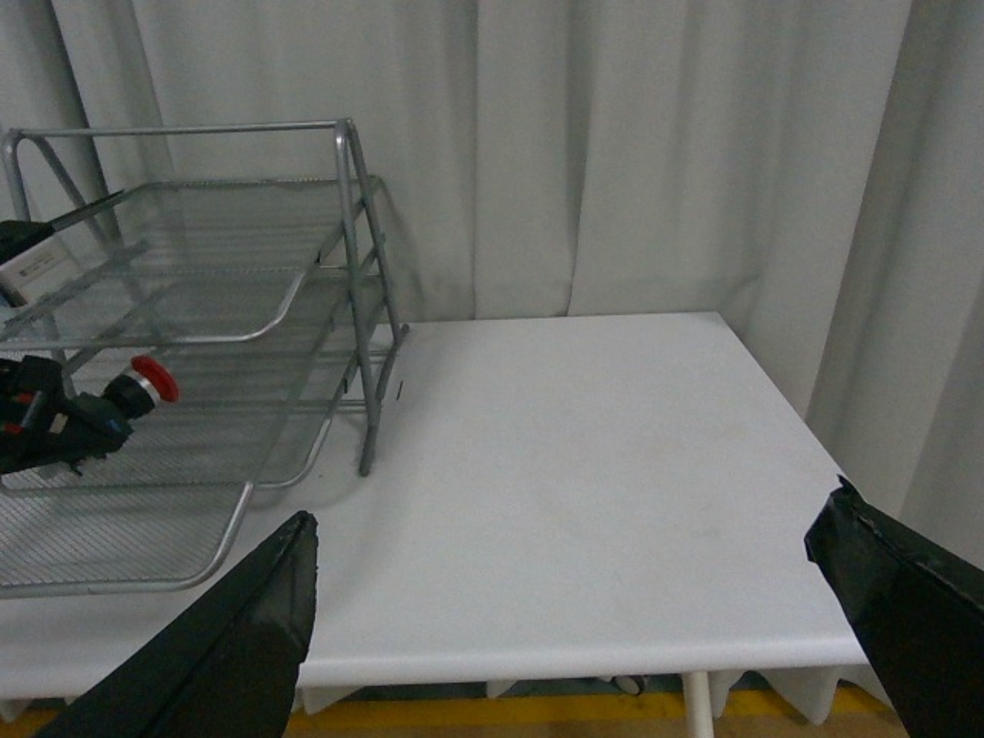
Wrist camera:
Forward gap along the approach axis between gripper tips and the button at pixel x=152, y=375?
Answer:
About 27 cm
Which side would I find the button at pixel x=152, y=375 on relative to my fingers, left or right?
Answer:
Left
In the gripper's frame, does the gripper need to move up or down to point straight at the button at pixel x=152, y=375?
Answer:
Down
